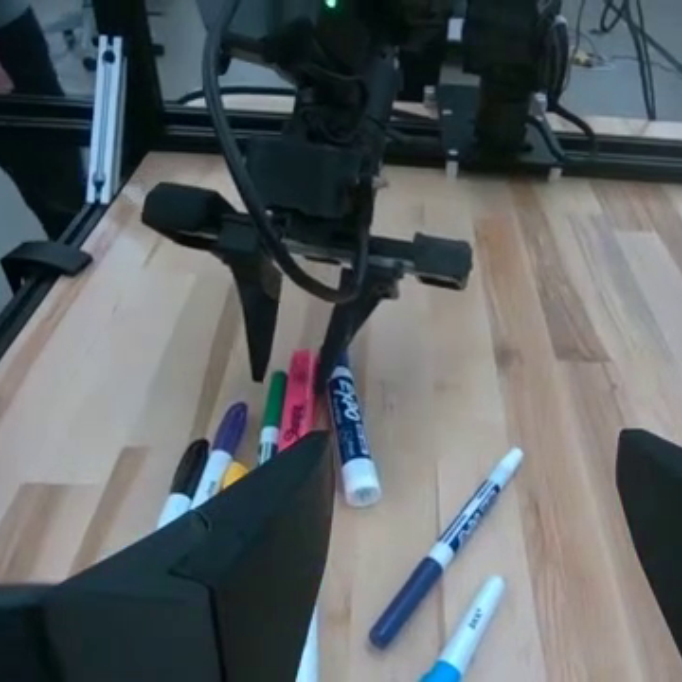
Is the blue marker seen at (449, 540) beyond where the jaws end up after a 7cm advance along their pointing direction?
yes
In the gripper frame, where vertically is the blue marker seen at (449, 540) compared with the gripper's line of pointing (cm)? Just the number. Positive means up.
-14.3
